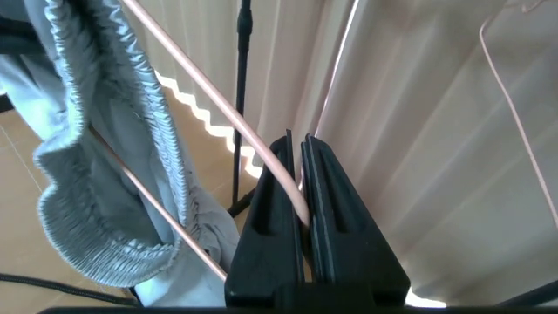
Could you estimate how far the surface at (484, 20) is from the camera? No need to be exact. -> 538mm
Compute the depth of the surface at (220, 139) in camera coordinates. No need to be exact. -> 1446mm
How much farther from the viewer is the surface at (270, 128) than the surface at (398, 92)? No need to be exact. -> 387mm
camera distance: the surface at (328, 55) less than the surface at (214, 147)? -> yep
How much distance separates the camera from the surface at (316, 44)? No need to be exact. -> 770mm
